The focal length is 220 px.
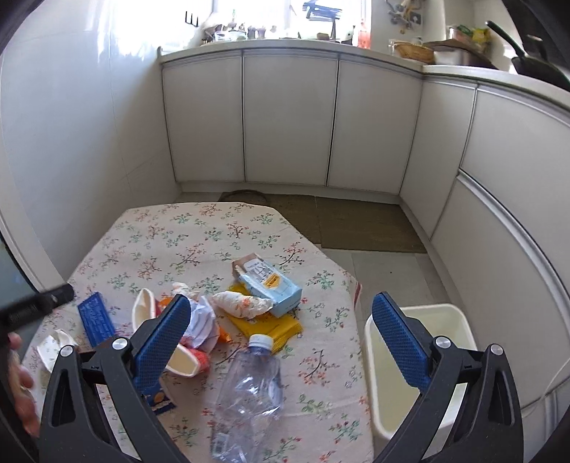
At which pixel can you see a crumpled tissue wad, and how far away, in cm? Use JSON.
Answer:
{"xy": [243, 303], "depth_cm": 29.8}

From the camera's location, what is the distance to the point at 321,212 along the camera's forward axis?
104.5 centimetres

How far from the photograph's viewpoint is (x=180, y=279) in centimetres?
37.5

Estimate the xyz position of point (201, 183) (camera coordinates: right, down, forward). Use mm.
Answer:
(-450, -262, 1135)

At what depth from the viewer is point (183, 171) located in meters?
1.07

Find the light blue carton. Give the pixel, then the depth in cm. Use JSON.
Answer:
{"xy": [272, 284], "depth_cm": 33.9}

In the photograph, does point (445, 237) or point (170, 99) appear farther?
point (170, 99)

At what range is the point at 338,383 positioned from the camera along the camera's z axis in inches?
9.50

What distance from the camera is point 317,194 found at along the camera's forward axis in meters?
1.13

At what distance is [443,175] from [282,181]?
0.74 meters

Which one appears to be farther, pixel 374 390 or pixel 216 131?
pixel 216 131

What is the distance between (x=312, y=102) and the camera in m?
0.84

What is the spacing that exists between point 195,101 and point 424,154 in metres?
1.05

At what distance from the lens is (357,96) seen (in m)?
0.80

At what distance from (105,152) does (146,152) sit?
0.863 ft

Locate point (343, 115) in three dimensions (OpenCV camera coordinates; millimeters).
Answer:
(256, -509, 859)

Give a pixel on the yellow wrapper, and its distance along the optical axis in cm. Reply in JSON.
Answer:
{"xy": [268, 328], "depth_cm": 30.2}

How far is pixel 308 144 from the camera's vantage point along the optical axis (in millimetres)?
956

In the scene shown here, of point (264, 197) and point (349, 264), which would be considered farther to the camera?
point (264, 197)

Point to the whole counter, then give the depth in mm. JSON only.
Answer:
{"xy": [249, 225], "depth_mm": 501}

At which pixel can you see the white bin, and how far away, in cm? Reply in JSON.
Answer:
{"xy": [390, 381], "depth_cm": 40.5}

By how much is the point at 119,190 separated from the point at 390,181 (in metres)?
1.23

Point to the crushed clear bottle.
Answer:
(249, 387)
